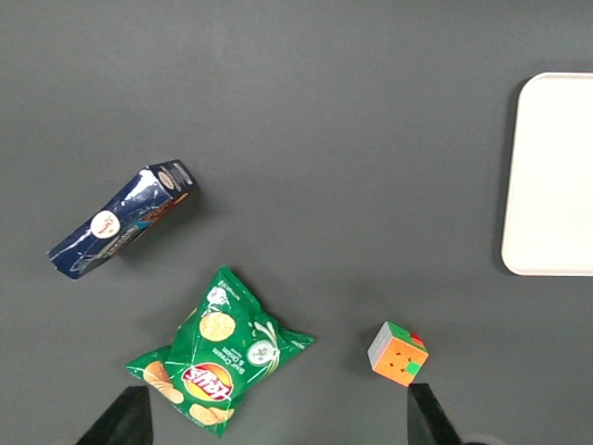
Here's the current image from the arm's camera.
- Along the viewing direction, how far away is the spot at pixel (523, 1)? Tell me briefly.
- The spot at pixel (523, 1) appears at a camera distance of 50.0cm.
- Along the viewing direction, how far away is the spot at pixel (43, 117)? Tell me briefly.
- The spot at pixel (43, 117) appears at a camera distance of 54.6cm.
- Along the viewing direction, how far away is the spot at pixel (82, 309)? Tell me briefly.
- The spot at pixel (82, 309) appears at a camera distance of 60.8cm.
